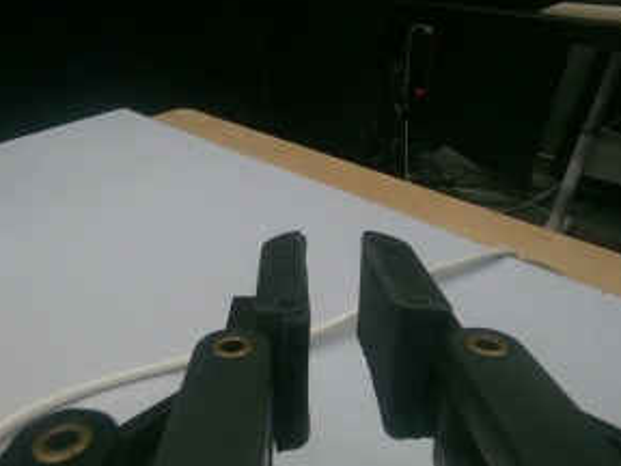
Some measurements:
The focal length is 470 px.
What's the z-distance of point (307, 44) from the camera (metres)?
1.576 m
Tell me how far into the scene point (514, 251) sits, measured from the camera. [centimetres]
38.3 cm
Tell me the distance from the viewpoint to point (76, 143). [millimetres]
544 mm
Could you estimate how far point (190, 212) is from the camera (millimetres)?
421 mm
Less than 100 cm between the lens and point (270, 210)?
yes
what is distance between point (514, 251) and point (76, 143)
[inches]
19.1 in
